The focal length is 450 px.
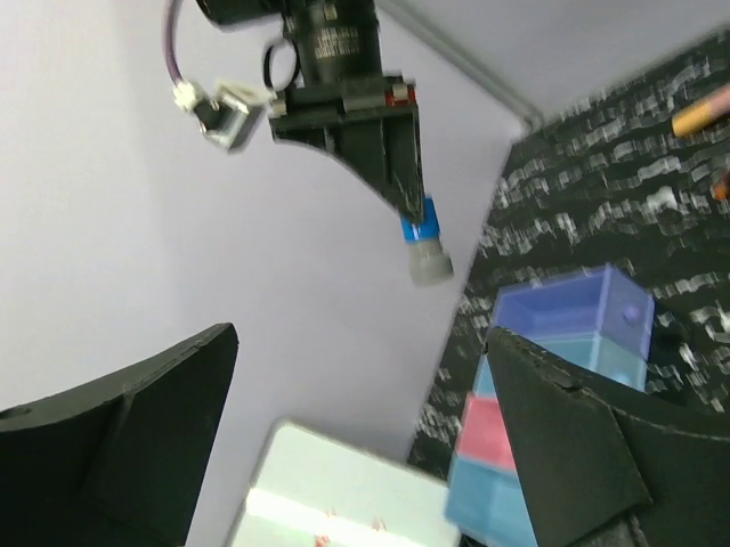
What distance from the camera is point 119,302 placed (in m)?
0.589

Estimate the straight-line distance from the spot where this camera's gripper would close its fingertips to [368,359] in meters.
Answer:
0.601

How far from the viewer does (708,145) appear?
0.516 meters

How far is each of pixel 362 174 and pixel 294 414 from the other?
1.554ft

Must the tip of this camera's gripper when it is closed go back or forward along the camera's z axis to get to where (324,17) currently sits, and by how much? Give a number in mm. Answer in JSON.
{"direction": "forward", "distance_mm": 128}

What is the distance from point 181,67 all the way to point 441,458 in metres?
0.698

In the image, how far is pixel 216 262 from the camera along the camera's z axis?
650 mm

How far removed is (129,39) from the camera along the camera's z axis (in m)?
0.627

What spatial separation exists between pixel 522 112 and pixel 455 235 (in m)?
0.319

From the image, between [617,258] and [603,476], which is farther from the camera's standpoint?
[617,258]

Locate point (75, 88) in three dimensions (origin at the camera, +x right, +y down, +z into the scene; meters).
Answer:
(-0.390, -0.255, 0.590)

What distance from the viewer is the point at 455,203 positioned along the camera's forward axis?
2.794ft

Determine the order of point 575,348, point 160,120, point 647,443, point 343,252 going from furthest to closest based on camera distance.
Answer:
1. point 343,252
2. point 160,120
3. point 575,348
4. point 647,443

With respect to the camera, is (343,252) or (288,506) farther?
(343,252)

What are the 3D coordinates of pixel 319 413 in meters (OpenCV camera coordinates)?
(-0.073, 0.212, 0.694)

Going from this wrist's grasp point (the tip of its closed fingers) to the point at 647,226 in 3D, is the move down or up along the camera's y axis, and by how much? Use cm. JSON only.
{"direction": "up", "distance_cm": 8.2}

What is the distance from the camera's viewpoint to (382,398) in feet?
2.436

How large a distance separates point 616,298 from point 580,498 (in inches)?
17.00

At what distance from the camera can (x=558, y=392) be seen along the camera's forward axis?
0.318 feet

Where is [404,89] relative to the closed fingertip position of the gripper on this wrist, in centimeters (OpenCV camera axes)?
(2.6, -13.9, 13.2)

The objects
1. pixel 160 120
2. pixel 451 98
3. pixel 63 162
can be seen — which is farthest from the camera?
pixel 451 98

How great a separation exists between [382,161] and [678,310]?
366mm

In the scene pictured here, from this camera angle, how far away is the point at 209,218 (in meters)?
0.652

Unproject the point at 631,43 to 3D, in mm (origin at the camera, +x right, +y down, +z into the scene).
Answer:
(438, -388, 728)

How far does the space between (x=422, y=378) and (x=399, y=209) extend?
51.9 centimetres

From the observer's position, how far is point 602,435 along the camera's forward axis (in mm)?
79

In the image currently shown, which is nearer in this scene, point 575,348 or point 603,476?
point 603,476
